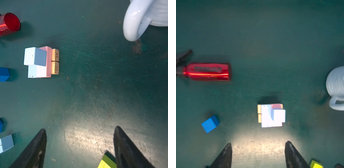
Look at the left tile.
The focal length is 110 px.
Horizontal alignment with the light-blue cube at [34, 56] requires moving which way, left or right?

left

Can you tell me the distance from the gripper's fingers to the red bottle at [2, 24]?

33.2 cm

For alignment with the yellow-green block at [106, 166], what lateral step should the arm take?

right by 4.5 cm

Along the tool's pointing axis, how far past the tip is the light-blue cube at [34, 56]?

12.6 cm

